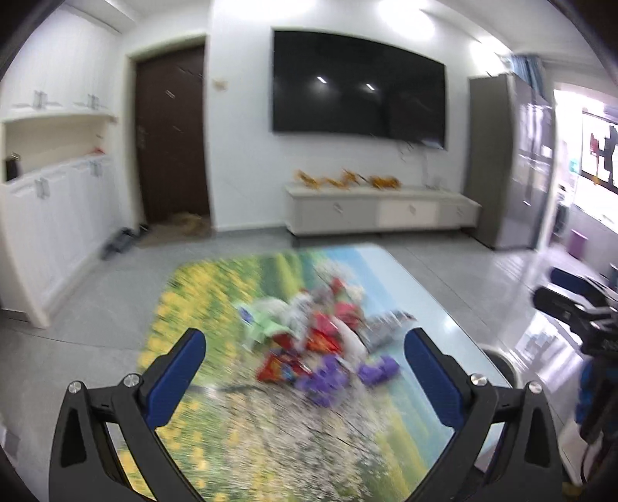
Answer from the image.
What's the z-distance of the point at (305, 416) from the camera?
approximately 25.2 centimetres
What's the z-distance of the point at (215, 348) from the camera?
approximately 34.9 centimetres
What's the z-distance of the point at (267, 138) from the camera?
approximately 157.5 centimetres
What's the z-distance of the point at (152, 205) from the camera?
approximately 217.9 centimetres
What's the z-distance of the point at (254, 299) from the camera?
approximately 46.7 centimetres
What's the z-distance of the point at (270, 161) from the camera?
approximately 166.5 centimetres
